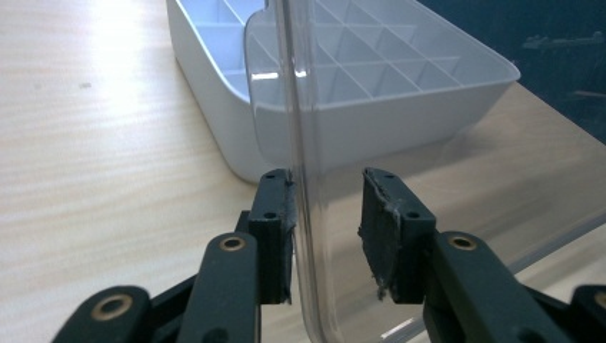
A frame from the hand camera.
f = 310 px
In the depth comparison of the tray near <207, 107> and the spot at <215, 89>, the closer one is the spot at <215, 89>.
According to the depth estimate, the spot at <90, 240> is 7 inches from the camera.
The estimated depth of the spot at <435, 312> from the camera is 3 inches.
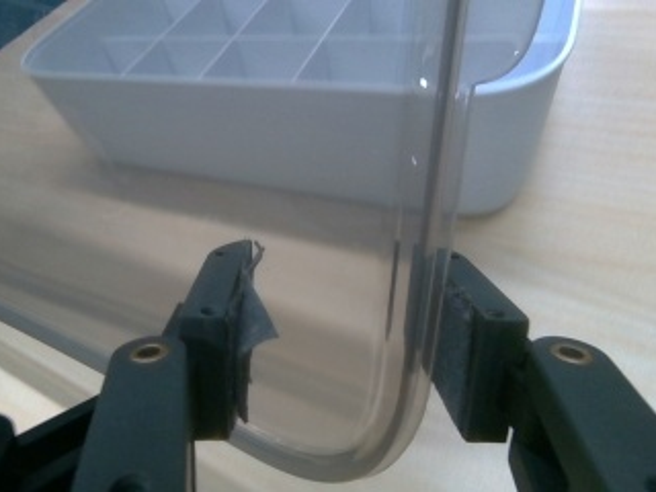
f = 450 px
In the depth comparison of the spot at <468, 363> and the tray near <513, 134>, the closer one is the spot at <468, 363>.
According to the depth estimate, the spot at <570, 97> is 11 inches from the camera.
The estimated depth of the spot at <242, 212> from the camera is 10 inches.
